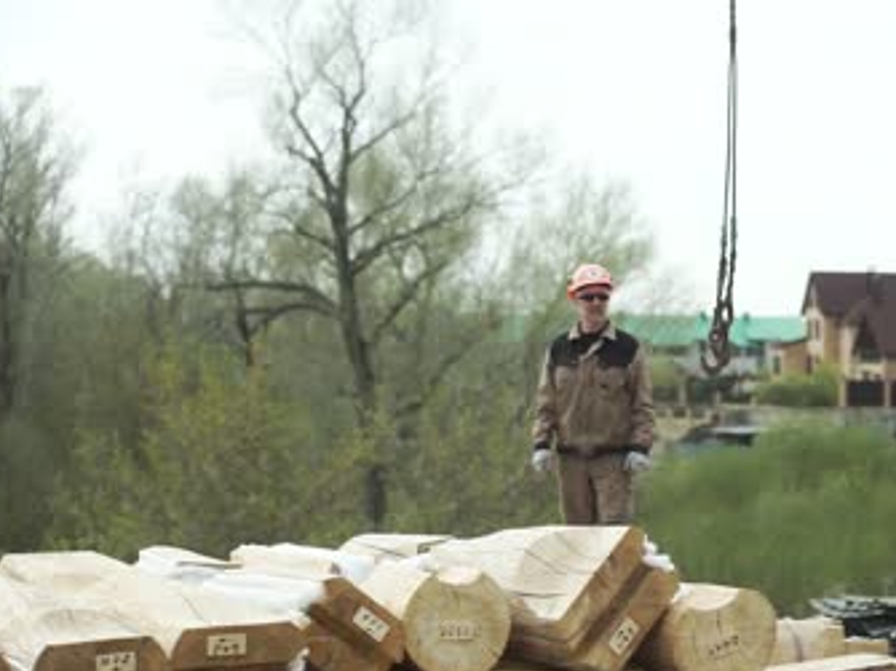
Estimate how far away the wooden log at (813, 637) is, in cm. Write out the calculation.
Opposite edges: (775, 640), (846, 638)
Physical span ≈ 29.3 cm
Span in pixels = √((846 − 775)² + (640 − 638)²) = 71 px
Focal length ≈ 3590 px
Depth = focal length × physical span / span in pixels = 3590 × 29.3 / 71 = 1481.5 cm
